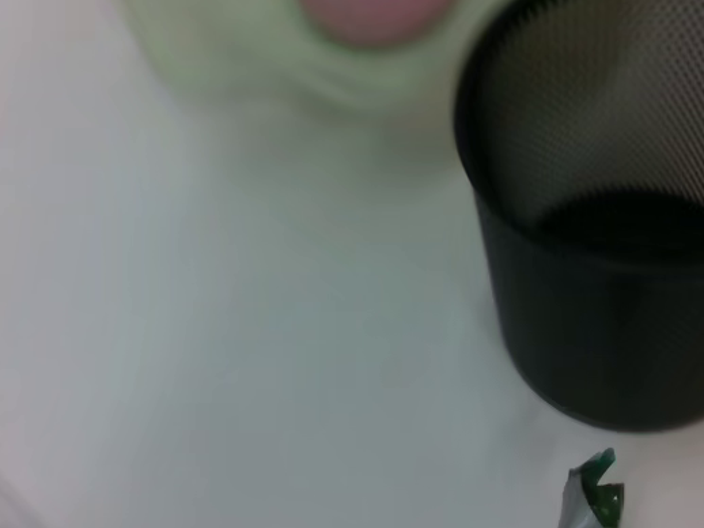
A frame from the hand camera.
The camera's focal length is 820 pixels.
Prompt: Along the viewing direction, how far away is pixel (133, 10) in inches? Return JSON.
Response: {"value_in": 11.9}

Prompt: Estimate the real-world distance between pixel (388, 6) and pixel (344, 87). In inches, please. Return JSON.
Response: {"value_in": 1.3}

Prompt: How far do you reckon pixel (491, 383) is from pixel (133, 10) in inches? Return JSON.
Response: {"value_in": 7.2}

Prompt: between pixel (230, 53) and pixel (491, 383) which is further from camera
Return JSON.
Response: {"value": "pixel (230, 53)"}

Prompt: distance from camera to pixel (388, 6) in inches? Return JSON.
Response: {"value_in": 11.7}

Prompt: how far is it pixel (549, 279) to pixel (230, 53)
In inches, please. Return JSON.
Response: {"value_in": 7.1}

